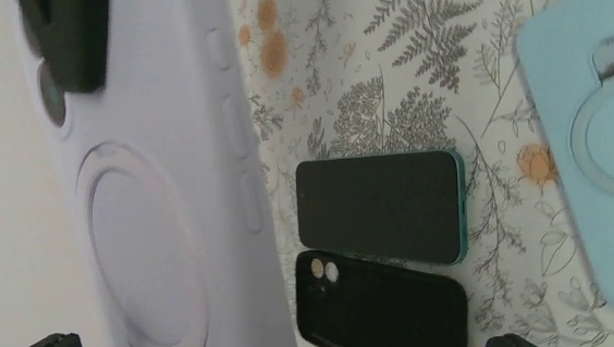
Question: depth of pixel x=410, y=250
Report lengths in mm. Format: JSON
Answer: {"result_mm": 309}

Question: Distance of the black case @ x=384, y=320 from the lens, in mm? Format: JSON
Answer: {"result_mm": 329}

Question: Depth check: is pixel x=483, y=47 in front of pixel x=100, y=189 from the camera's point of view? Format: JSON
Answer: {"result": false}

